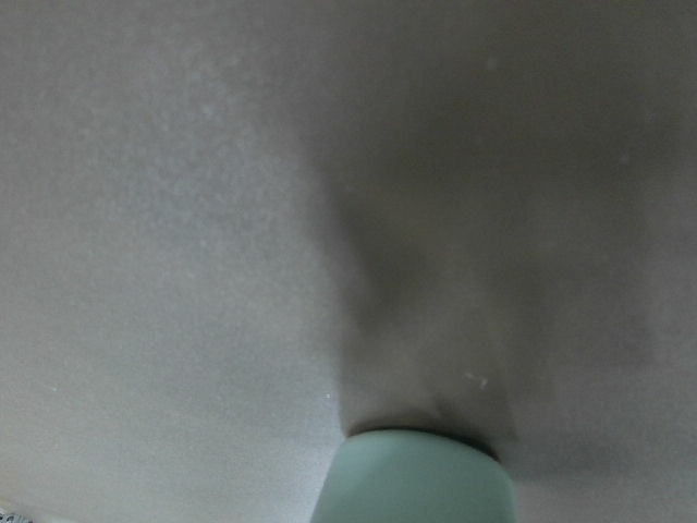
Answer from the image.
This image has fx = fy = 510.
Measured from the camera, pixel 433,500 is 13 cm away.
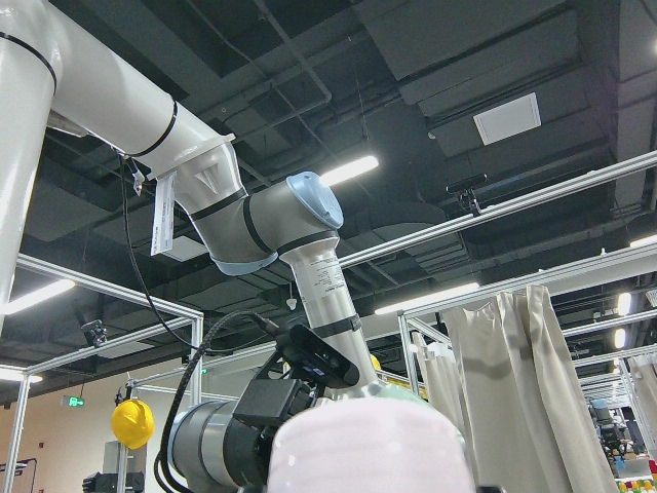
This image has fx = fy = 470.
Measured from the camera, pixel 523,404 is 170 cm away.
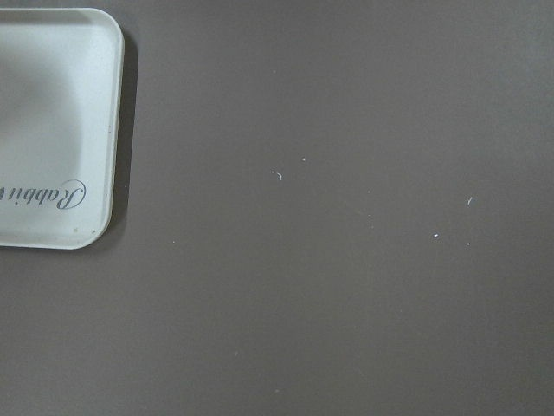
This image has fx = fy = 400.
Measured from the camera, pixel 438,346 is 34 cm away.
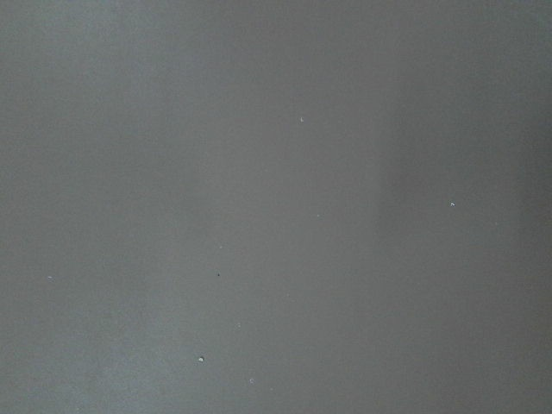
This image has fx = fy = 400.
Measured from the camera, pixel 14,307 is 29 cm away.
